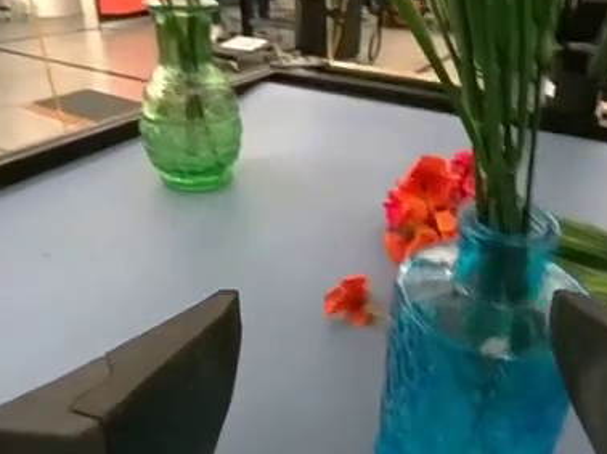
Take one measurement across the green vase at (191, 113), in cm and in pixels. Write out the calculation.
True span ≈ 13.1 cm
Opposite edges: (191, 5), (191, 190)
Apparent span = 190 - 5 = 185 px
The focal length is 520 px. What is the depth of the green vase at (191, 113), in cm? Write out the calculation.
Depth = focal length * true span / apparent span = 520 * 13.1 / 185 = 36.8 cm
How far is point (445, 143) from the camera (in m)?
0.512
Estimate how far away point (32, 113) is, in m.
3.019
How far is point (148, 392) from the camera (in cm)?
6.8
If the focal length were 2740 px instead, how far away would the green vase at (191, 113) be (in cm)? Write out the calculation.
Depth = focal length * true span / apparent span = 2740 * 13.1 / 185 = 194.0 cm
